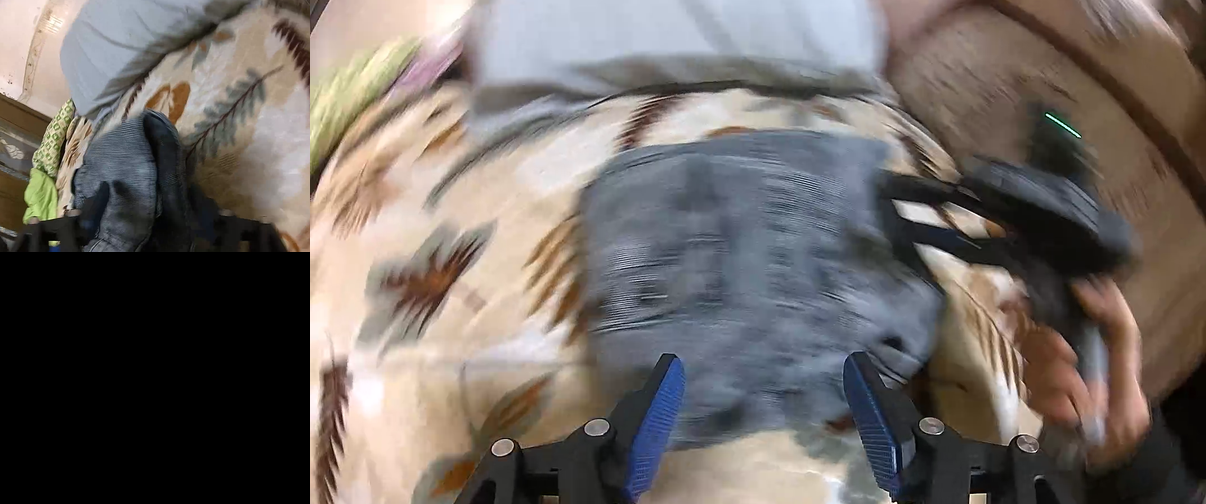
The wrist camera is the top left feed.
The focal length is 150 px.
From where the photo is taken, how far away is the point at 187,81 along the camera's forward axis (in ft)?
0.80

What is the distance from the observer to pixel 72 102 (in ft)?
2.37

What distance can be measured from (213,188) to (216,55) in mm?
209

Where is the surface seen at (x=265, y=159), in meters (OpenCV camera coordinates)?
(0.104, 0.027, 0.106)

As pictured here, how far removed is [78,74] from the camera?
0.41 m

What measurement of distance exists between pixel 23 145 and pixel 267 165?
132.5cm

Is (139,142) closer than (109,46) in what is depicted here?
Yes

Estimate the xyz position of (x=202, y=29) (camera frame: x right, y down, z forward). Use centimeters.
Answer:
(10.2, -20.9, 25.4)

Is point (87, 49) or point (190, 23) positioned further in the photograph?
point (87, 49)

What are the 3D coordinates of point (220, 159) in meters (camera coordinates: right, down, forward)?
(0.071, 0.034, 0.144)

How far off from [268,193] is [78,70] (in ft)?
1.73

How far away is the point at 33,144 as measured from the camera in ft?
2.84

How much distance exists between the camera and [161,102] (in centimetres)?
27.0

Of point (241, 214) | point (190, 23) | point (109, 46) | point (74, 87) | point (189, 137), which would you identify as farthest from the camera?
point (74, 87)

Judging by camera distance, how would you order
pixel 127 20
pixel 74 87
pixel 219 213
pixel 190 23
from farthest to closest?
pixel 74 87 > pixel 127 20 > pixel 190 23 > pixel 219 213

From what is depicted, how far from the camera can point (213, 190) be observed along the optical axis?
0.13 meters

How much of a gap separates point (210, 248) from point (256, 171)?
0.08 meters

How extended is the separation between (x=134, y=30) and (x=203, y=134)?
27.3cm

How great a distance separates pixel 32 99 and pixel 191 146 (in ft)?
4.47

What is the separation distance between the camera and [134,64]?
328 mm

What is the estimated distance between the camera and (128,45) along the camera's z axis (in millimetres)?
300

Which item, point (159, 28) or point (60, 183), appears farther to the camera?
point (60, 183)

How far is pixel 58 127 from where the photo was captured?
25.96 inches
